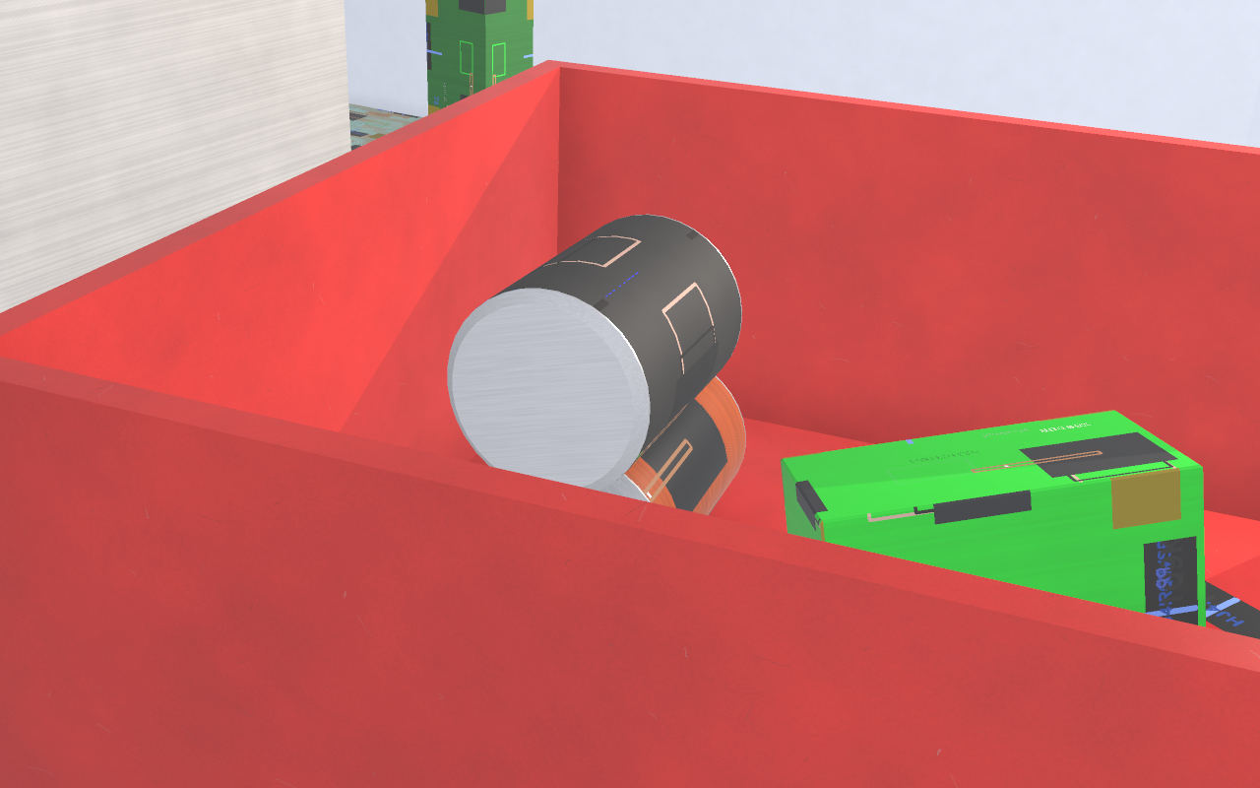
Prompt: What's the can seen at [595, 352]'s width, in cm? Reply in plain English.
Response: Approximately 7.1 cm.

